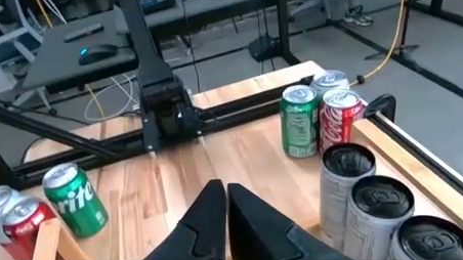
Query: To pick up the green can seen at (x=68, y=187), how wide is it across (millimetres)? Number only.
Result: 60
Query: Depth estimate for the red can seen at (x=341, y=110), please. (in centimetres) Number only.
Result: 50.0
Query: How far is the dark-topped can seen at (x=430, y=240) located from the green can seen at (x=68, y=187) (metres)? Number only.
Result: 0.445
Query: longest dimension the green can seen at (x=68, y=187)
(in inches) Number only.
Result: 5.0
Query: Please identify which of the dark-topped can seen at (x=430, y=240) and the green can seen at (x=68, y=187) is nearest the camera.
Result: dark-topped can
